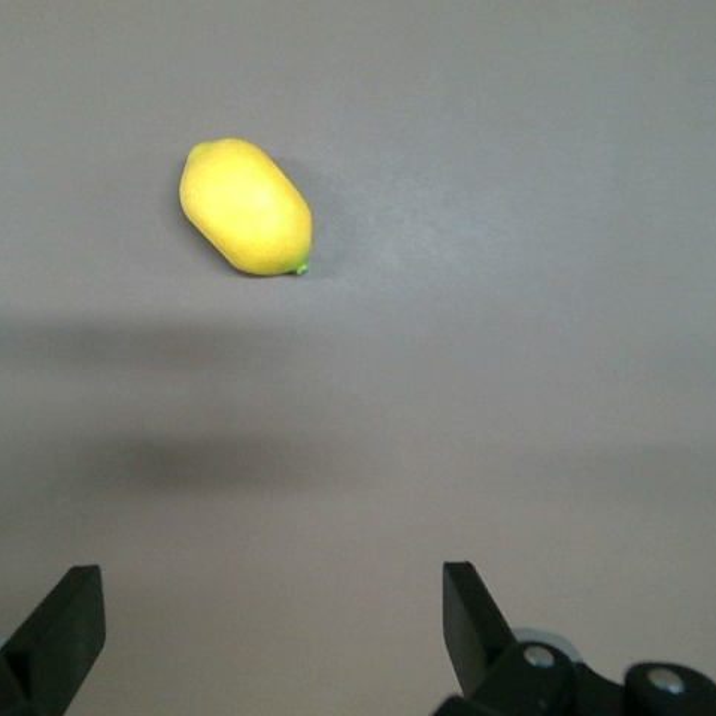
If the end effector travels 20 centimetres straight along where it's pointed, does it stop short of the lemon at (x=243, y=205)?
no
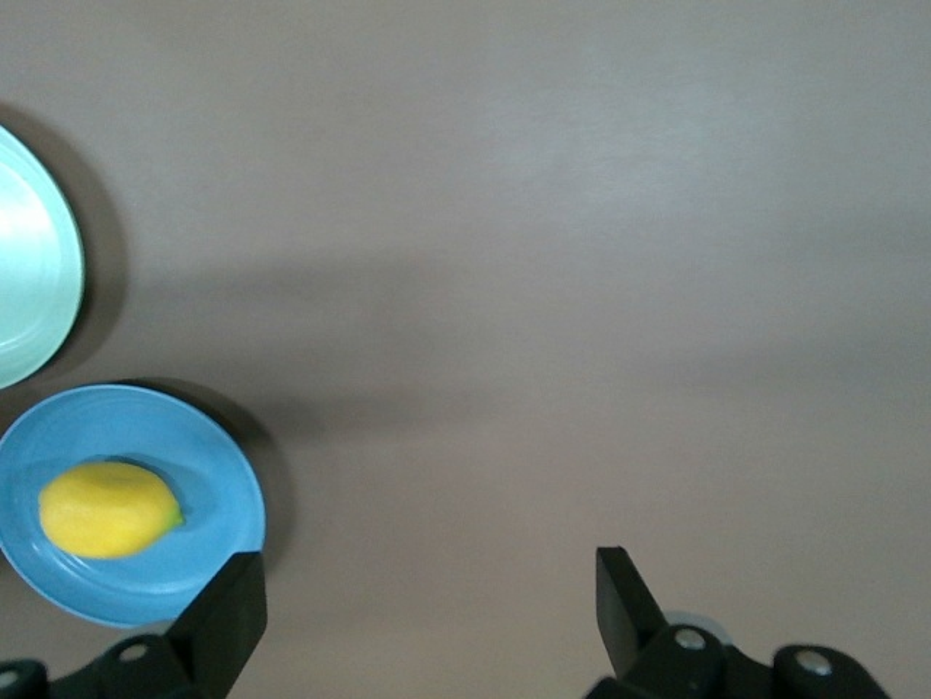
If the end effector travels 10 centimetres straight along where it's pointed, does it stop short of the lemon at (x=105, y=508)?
yes
